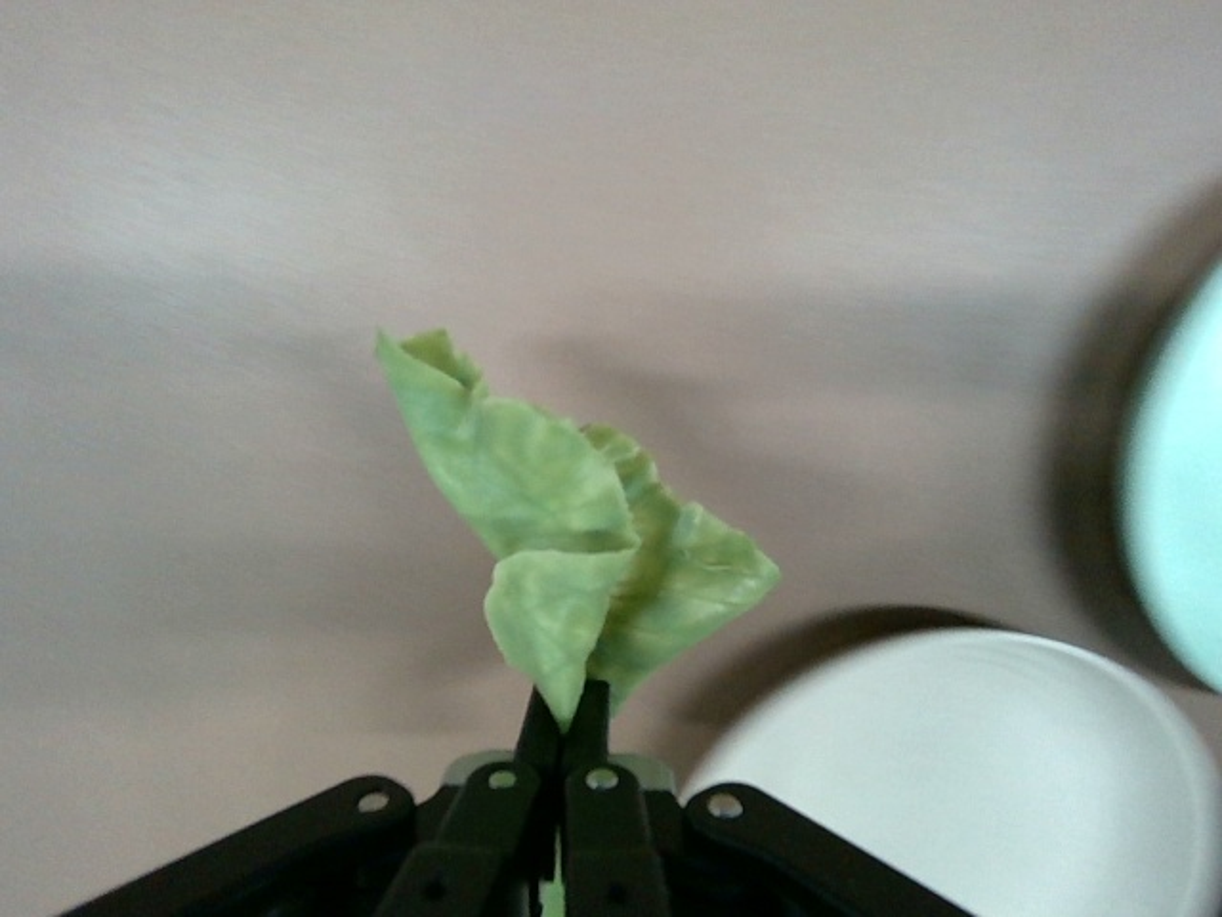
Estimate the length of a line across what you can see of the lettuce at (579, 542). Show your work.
True span ≈ 8.4 cm
Edges: (404, 340), (676, 654)
Span in the image = sqrt((676 - 404)^2 + (654 - 340)^2) = 415 px
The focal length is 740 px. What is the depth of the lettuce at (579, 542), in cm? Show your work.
Depth = focal length * true span / span in the image = 740 * 8.4 / 415 = 15.0 cm
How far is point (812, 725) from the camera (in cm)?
25.9
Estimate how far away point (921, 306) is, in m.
0.24
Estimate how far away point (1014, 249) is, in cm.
23.4
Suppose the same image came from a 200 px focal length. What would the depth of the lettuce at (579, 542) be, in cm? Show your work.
Depth = focal length * true span / span in the image = 200 * 8.4 / 415 = 4.0 cm
